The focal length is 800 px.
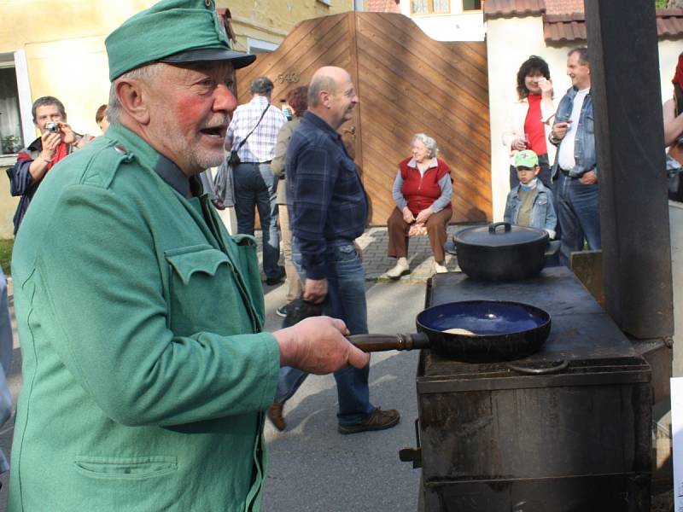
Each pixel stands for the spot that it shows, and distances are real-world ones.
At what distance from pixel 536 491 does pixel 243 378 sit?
1384 millimetres

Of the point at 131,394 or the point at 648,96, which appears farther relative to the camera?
the point at 648,96

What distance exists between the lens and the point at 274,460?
4.35 metres

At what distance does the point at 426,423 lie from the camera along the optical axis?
8.39 feet

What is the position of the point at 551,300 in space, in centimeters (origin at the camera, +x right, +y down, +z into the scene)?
(84, 18, 321)

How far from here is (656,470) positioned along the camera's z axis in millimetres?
3164

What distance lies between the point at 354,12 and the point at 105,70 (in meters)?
3.45

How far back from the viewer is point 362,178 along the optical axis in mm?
10750

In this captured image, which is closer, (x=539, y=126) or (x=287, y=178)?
(x=287, y=178)

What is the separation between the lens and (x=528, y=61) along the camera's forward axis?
7.79 metres

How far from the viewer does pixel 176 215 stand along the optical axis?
65.1 inches

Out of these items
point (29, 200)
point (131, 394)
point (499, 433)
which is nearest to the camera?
point (131, 394)

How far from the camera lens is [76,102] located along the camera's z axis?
1116cm

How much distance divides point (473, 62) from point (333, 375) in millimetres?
6478

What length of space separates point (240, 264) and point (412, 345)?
66 cm

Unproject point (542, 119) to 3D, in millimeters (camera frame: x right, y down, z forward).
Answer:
(1971, -1335, 7848)

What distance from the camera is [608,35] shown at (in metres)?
2.81

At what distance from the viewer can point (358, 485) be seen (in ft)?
13.1

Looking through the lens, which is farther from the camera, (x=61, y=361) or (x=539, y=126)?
(x=539, y=126)

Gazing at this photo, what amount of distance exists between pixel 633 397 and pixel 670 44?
829cm

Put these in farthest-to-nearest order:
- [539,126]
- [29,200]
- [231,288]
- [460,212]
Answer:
[460,212] → [539,126] → [29,200] → [231,288]

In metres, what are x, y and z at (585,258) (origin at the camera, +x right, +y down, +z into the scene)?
(1.24, 0.02, 4.07)

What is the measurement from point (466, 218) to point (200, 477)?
9259mm
